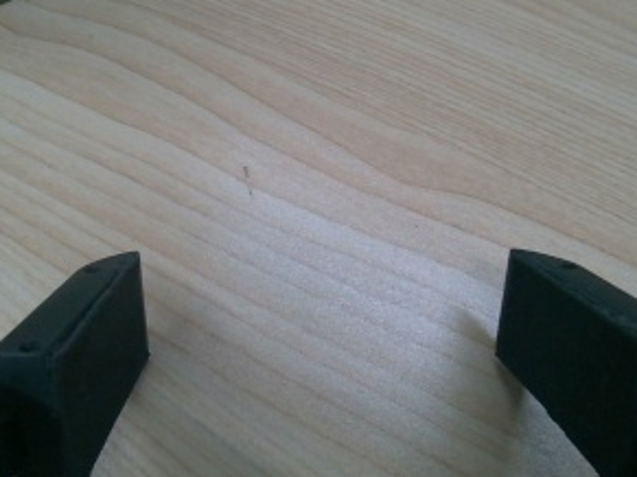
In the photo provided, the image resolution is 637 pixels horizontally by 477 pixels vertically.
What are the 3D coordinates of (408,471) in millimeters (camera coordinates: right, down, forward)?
(17, 45, 93)

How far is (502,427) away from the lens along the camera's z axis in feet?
0.323

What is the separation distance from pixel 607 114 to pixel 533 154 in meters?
0.030

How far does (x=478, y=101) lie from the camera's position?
144 millimetres

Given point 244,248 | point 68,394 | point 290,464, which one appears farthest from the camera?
point 244,248

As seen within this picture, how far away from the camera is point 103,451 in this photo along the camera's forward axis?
0.089 meters

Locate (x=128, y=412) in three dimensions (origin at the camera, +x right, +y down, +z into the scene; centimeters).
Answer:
(-3.9, 3.5, 9.3)

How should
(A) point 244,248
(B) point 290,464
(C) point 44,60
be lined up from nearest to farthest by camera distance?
(B) point 290,464
(A) point 244,248
(C) point 44,60

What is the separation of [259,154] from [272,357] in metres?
0.056

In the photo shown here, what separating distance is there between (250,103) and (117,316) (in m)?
0.085

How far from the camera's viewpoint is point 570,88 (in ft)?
0.490

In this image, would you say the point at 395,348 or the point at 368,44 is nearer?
the point at 395,348

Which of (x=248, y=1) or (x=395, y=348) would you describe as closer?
(x=395, y=348)

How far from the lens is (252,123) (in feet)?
0.441

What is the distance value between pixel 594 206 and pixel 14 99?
16.4 centimetres

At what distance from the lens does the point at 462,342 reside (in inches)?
4.21

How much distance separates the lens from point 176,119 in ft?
0.436

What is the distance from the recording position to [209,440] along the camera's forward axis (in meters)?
0.092

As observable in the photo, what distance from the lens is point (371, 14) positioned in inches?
6.37

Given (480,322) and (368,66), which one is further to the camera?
(368,66)

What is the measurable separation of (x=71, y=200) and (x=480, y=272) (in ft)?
0.338

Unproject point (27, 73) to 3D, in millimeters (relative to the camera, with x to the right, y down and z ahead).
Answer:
(-89, -51, 138)

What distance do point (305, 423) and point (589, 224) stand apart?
8.7cm
